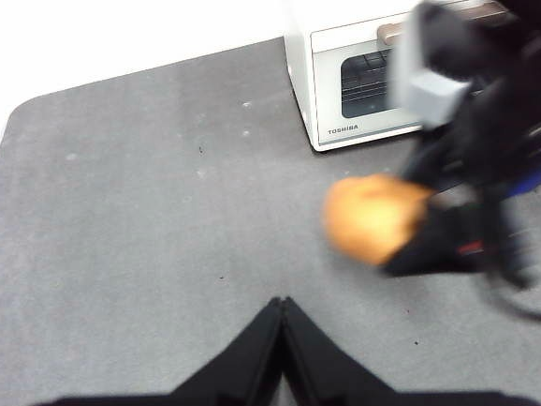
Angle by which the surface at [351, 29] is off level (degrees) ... 87
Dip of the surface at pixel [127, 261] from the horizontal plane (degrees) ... 0
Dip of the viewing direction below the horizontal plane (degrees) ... 48
